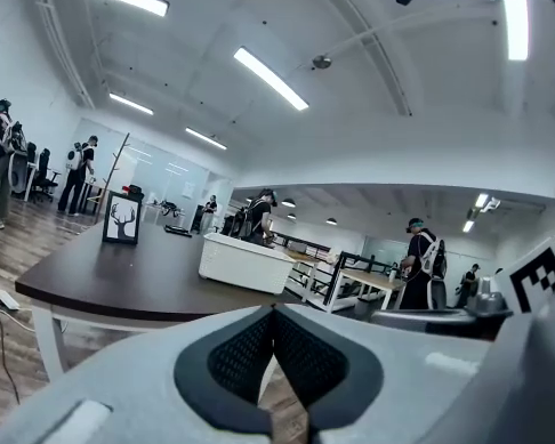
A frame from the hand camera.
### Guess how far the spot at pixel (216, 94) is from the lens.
Around 11.3 ft.

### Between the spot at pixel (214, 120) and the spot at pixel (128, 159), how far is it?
Just about 8.9 ft.

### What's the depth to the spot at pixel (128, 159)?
Roughly 12.3 ft from the viewpoint.

